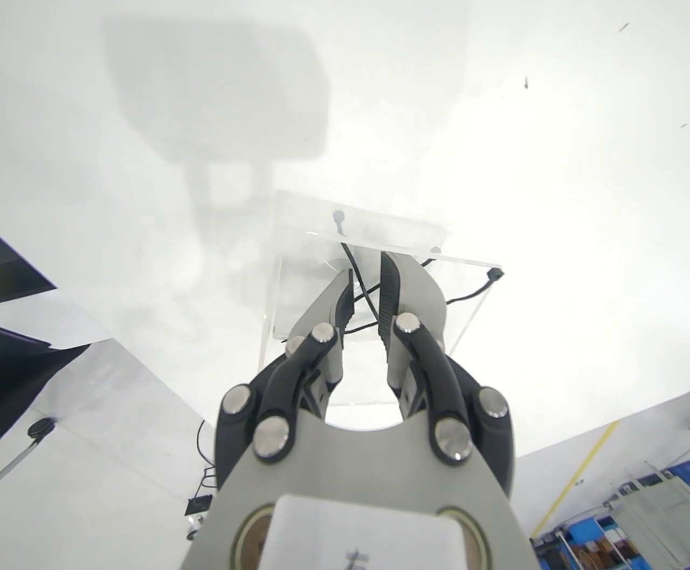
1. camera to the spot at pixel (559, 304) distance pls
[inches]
7.6 in
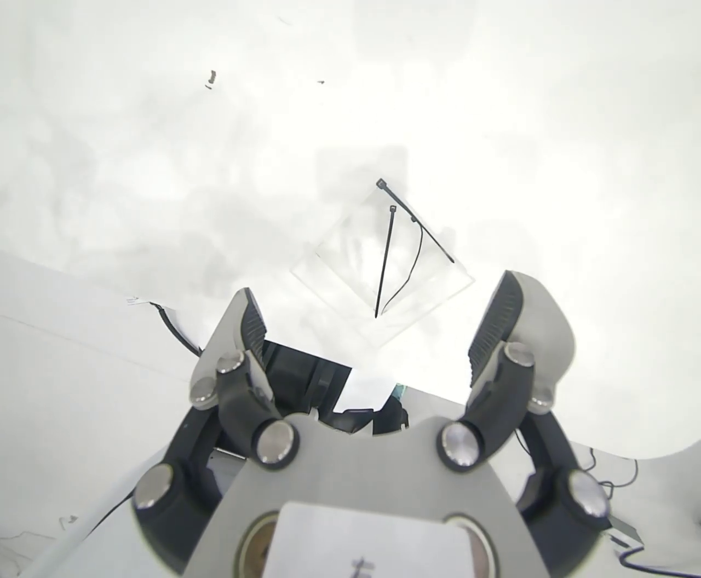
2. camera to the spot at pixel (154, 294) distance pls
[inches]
9.6 in
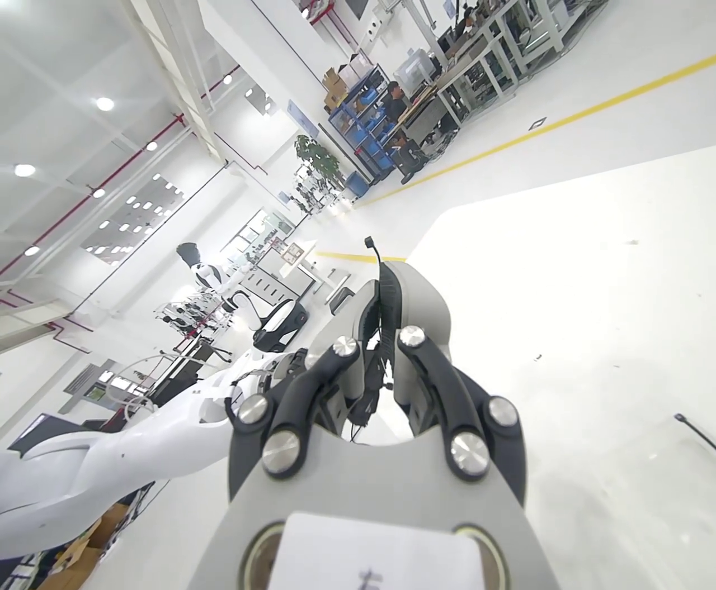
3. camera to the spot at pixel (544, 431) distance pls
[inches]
11.0 in
